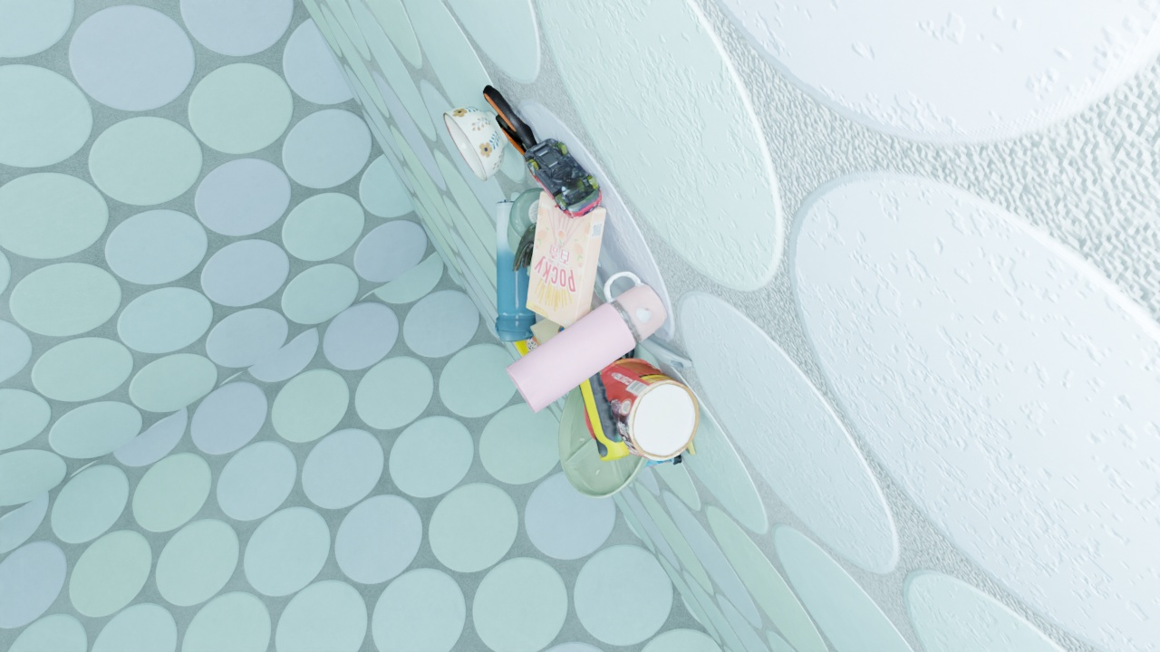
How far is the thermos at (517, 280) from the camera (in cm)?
129.8
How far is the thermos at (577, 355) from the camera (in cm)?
99.1
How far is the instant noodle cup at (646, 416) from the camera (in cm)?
113.6
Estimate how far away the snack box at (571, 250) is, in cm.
101.5
